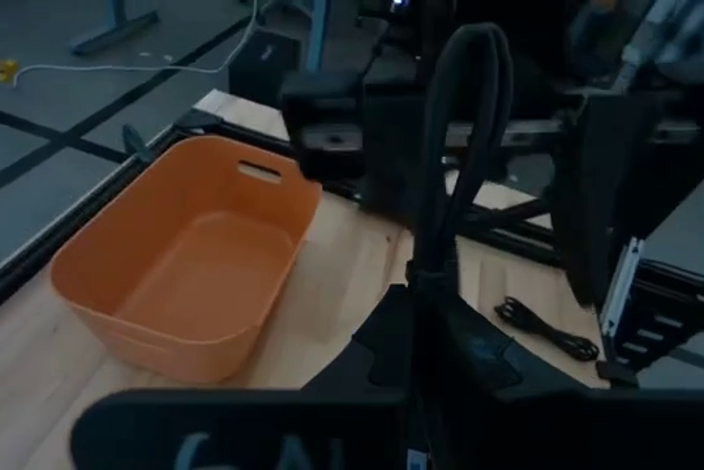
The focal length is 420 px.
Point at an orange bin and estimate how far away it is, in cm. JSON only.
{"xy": [170, 272], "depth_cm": 52.6}
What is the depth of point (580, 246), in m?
0.152
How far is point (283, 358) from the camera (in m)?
0.489
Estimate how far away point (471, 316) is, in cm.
8.8
